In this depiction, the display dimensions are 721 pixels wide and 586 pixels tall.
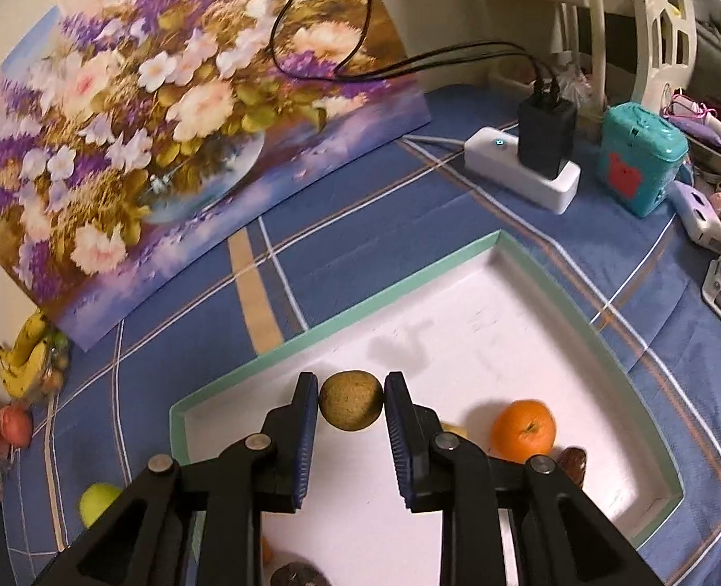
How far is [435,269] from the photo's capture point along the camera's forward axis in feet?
0.713

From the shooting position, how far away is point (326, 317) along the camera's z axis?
24.5 centimetres

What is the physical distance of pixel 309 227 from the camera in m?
0.316

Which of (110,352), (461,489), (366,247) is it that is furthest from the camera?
(110,352)

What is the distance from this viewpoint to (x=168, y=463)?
62 mm

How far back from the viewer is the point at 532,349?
191mm

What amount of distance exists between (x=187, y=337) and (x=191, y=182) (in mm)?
168

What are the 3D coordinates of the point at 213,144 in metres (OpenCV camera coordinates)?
(-0.155, -0.159, 0.289)

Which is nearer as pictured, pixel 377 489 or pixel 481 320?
pixel 377 489

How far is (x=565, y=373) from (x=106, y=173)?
1.492 ft

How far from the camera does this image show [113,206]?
10.70 inches

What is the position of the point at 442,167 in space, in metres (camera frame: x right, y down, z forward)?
(0.088, -0.133, 0.315)

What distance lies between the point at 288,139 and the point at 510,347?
0.299 meters

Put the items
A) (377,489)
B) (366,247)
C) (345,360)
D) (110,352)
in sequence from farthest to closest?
(110,352) > (366,247) > (345,360) > (377,489)

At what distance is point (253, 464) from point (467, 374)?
160 mm

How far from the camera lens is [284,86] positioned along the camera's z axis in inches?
11.13

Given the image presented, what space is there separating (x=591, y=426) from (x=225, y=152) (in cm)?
40.2

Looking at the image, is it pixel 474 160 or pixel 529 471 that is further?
pixel 474 160

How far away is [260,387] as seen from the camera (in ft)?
0.757

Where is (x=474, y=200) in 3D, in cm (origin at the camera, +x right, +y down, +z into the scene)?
(10.7, -8.6, 27.8)

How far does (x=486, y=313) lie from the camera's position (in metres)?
0.215

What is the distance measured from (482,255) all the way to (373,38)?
0.276 meters

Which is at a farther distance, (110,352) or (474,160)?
(110,352)
